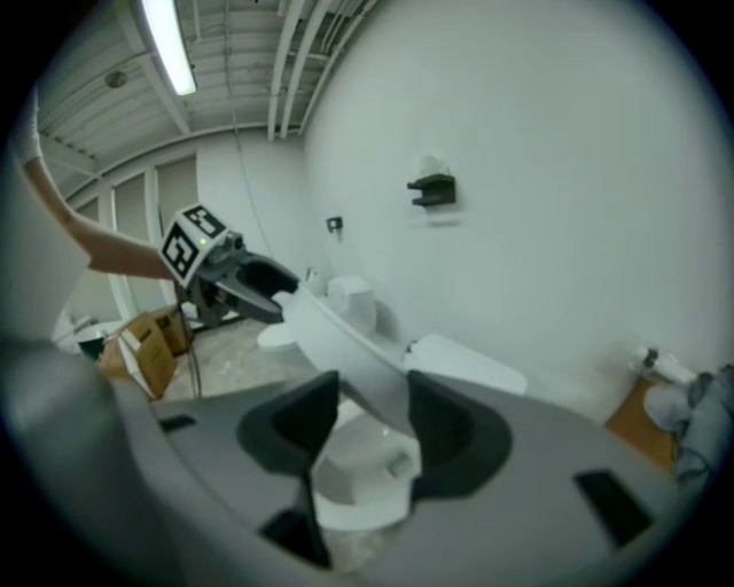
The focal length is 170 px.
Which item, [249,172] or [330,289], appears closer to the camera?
[330,289]

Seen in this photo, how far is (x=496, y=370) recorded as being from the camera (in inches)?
17.61

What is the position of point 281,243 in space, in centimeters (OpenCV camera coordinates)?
(-130.3, -63.4, 228.6)

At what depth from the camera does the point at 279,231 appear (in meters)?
2.231

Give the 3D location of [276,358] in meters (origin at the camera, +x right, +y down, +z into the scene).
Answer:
(-0.536, 0.401, 0.863)

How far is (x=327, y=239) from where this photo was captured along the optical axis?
6.590 ft

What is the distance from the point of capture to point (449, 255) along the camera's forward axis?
0.673 m

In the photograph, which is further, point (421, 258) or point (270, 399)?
point (421, 258)

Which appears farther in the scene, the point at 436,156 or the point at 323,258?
the point at 323,258

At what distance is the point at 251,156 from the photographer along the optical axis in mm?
1792

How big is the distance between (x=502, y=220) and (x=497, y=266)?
0.153 m

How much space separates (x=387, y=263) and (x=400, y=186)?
0.459 meters

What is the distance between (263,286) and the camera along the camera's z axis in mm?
261

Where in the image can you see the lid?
(345,338)

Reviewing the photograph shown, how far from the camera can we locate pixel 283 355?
2.804ft

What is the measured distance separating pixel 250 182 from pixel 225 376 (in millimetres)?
2395

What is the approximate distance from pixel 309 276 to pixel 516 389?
6.296 feet

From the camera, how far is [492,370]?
0.451 meters
